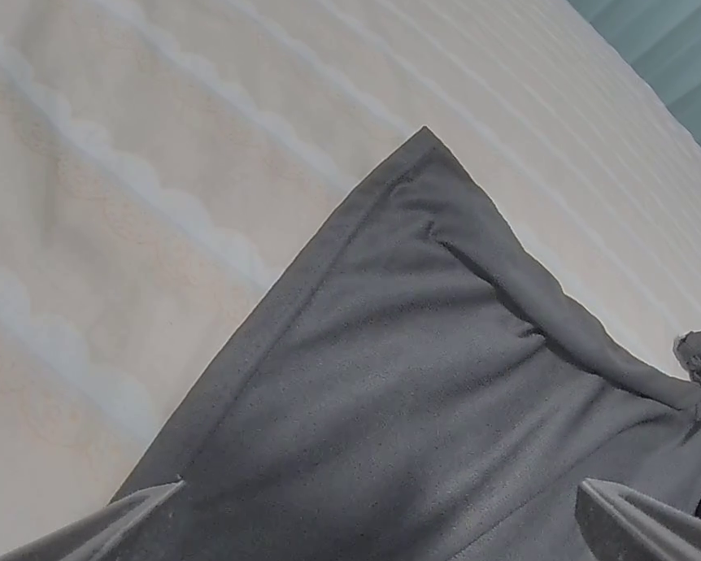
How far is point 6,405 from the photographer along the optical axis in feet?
0.376

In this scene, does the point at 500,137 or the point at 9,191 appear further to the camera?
the point at 500,137

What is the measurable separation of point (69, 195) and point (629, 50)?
164.5cm

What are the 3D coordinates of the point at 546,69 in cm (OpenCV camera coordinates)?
(25.6, -28.3, 49.1)

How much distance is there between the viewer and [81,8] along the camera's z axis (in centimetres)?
19.2

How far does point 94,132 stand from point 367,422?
176 millimetres

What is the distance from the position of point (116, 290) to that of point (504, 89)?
15.46 inches

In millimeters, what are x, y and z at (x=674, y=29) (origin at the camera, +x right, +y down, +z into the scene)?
(1053, -839, 1032)

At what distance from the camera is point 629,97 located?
0.721 meters

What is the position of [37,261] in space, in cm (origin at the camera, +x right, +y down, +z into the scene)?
(-11.7, -0.7, 13.8)

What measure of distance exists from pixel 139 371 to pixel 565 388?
232mm

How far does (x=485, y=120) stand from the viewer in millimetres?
334

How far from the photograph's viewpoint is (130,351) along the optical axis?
5.58 inches

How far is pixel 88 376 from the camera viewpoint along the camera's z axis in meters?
0.131

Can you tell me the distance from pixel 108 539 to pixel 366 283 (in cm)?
15.2

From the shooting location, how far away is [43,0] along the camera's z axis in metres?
0.182

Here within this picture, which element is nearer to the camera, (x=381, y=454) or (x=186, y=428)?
(x=186, y=428)

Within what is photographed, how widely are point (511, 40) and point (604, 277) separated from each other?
1.129ft

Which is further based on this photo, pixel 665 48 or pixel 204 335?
pixel 665 48

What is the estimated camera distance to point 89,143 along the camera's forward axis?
16.7cm

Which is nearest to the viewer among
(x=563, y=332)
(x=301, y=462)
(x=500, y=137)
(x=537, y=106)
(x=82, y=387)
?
(x=82, y=387)

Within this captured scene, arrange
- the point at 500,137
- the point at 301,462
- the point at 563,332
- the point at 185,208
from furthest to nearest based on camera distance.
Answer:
the point at 500,137 > the point at 563,332 > the point at 185,208 > the point at 301,462

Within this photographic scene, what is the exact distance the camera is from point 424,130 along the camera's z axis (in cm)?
25.0
